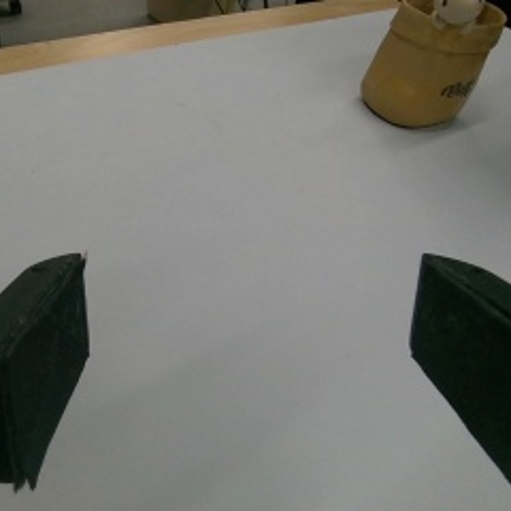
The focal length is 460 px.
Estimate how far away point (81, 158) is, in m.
0.299
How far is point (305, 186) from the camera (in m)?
0.298
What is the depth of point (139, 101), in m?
0.353
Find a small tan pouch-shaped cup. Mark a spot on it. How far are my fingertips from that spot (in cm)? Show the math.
Where the fingertips would meet: pixel (240, 286), depth ~ 11.4 cm
Small tan pouch-shaped cup: pixel (420, 77), depth ~ 33.1 cm
Ahead = object depth - fingertip depth = 33.1 - 11.4 = 21.7 cm
Right of the fingertips ~ 14.9 cm
Down from the fingertips ~ -13.6 cm
Straight-line distance = sqrt(ahead**2 + right**2 + down**2) = sqrt(21.7**2 + 14.9**2 + (-13.6)**2) = 29.6 cm
